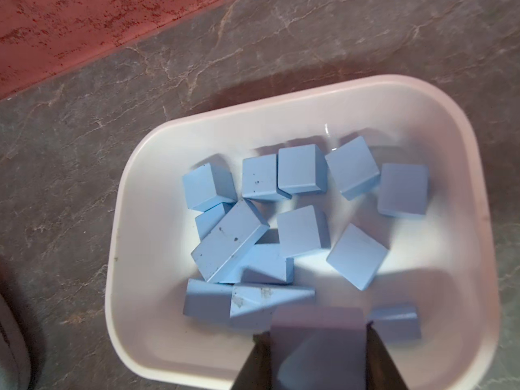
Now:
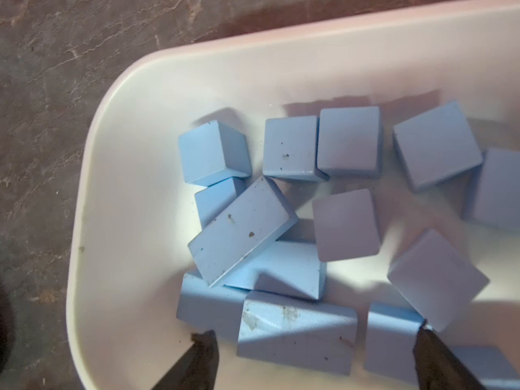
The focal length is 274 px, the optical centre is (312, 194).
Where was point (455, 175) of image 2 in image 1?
[364, 183]
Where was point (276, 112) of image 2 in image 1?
[250, 153]
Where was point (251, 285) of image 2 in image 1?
[238, 280]
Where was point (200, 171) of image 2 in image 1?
[198, 199]
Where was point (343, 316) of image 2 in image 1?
[304, 290]
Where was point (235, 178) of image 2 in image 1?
[224, 203]
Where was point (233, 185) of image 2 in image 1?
[223, 208]
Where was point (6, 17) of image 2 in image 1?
[44, 100]
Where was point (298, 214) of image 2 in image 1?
[269, 223]
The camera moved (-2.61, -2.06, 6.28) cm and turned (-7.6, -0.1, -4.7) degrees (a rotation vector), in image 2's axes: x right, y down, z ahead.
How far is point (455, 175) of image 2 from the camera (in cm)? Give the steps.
Same point in image 1: (364, 183)
Lens distortion: small
Corrected for the turn = (364, 183) rotated by (7.6, 0.1, 4.7) degrees = (367, 151)
Parallax in x = 367 - 455 = -88 px
Pixels from centre = 367 - 312 = 55 px
Depth = (focal length * move right - pixels from centre * move ahead) / parallax = (274 * (-2.61) - 55 * 6.28) / (-88) = (-715.14 - 345.4) / (-88) = -1060.54 / (-88) = 12.1 cm
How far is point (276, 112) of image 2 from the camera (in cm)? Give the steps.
Same point in image 1: (250, 153)
Lens distortion: small, but non-square pixels can throw off triangulation
Depth: about 17.1 cm
